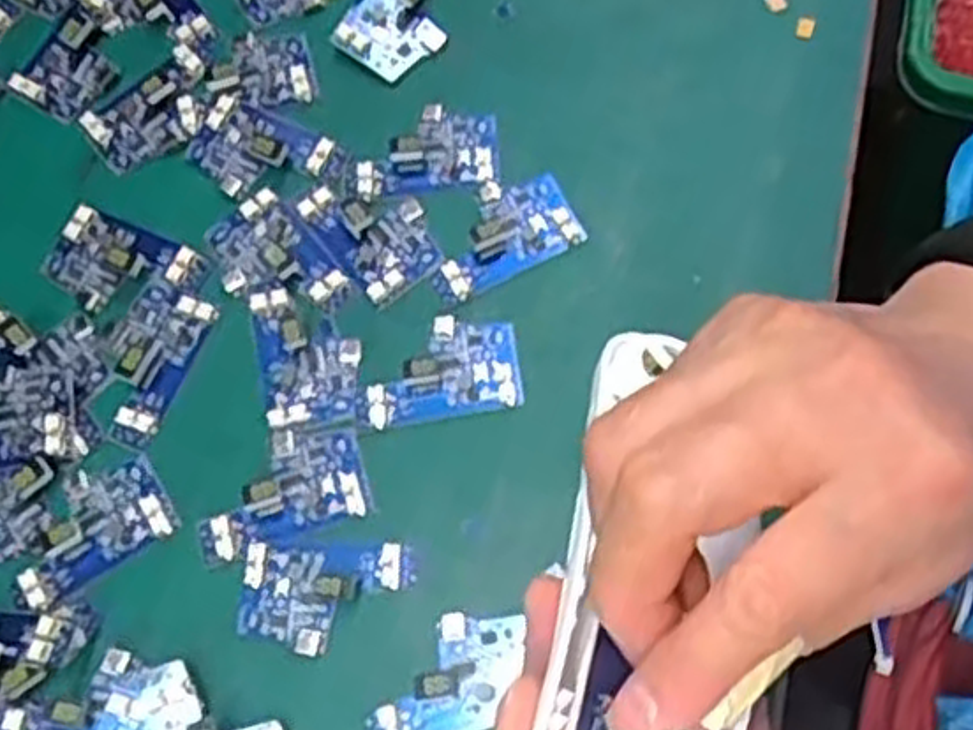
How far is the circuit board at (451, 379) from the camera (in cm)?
40.1
